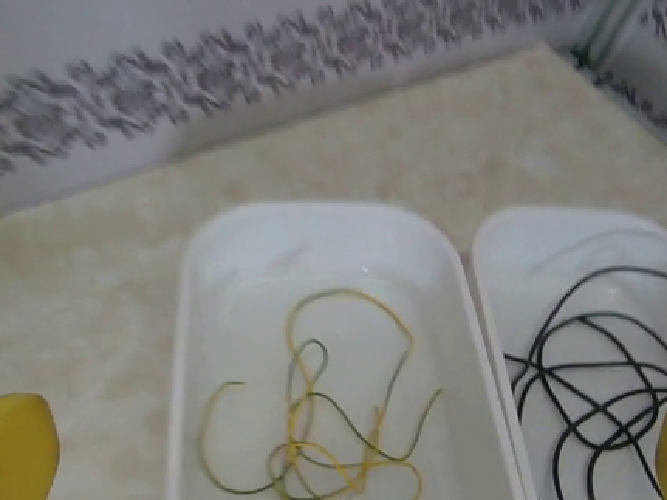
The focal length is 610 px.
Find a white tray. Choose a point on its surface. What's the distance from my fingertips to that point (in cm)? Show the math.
Where the fingertips would meet: pixel (357, 430), depth ≈ 9.4 cm
White tray: pixel (257, 257), depth ≈ 39.5 cm
Forward = object depth − fingertip depth = 39.5 − 9.4 = 30.1 cm
Right of the fingertips ≈ -6.2 cm
Down from the fingertips ≈ -0.2 cm
Distance = √(forward² + right² + down²) = √(30.1² + (-6.2)² + (-0.2)²) = 30.7 cm
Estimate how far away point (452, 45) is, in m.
0.57
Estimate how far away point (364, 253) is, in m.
0.41
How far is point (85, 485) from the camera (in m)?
0.32
